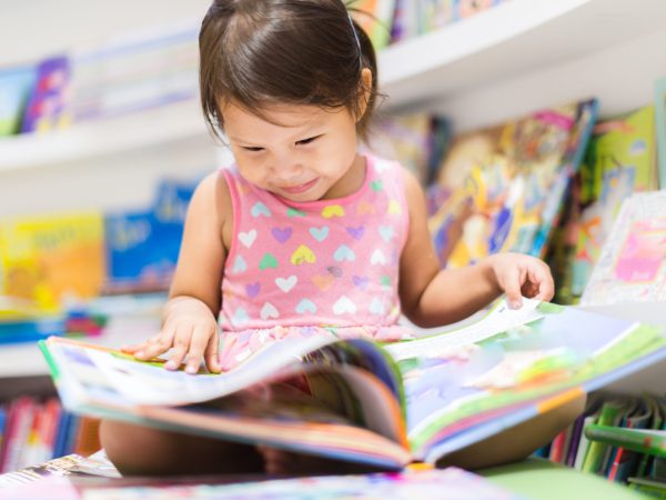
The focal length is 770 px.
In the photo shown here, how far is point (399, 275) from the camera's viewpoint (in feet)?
3.22

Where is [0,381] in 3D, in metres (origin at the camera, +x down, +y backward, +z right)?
(0.28, -1.66, -0.71)

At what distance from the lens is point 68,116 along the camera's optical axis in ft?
5.46

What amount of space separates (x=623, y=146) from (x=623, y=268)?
0.20 metres

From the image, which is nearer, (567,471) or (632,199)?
(567,471)

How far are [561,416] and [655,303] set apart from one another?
0.72ft

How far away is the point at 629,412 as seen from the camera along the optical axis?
2.62 ft

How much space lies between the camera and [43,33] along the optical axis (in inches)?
75.0

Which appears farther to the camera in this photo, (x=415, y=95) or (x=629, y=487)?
(x=415, y=95)

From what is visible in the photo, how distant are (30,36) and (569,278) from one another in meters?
1.51

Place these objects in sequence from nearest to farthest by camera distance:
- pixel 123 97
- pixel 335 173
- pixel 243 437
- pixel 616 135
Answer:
1. pixel 243 437
2. pixel 335 173
3. pixel 616 135
4. pixel 123 97

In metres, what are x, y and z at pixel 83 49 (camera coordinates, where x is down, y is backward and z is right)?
(-0.43, -1.65, -0.53)

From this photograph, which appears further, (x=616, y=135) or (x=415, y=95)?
(x=415, y=95)

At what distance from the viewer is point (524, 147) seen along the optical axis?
3.65ft

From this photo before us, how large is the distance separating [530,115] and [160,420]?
0.84 metres

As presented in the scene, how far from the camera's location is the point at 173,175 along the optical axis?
70.4 inches

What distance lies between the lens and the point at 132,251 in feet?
5.65

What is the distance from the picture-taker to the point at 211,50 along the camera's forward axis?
812 millimetres

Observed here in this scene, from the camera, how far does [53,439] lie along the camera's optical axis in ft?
4.68

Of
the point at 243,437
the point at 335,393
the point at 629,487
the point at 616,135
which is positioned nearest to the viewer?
the point at 243,437

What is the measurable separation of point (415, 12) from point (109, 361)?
82cm

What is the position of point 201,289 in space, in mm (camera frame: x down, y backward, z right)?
(45, -887, -151)

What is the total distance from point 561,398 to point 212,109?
0.49 meters
